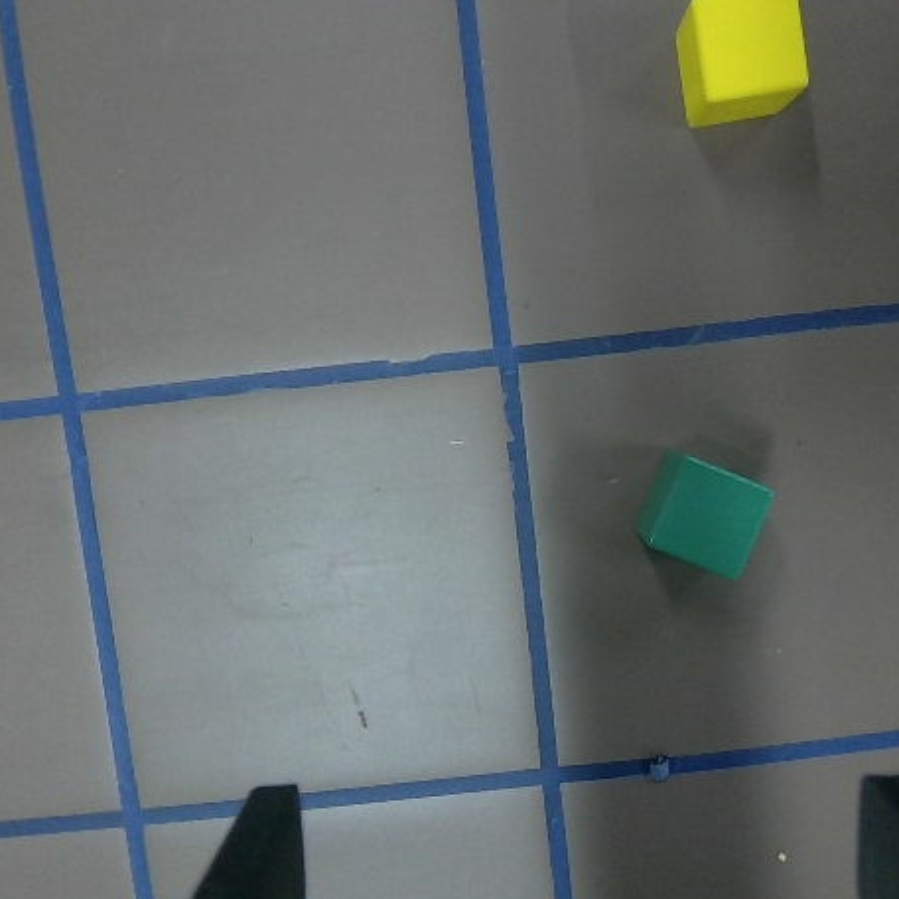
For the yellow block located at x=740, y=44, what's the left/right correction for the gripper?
97 mm right to line up with the yellow block located at x=740, y=44.
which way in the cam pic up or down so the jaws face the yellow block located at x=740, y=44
The gripper should go up.
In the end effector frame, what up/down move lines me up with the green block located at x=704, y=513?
A correction of 5 mm up.
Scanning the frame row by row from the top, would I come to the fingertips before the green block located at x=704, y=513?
No.
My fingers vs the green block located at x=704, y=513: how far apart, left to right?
Maybe 85 mm right.
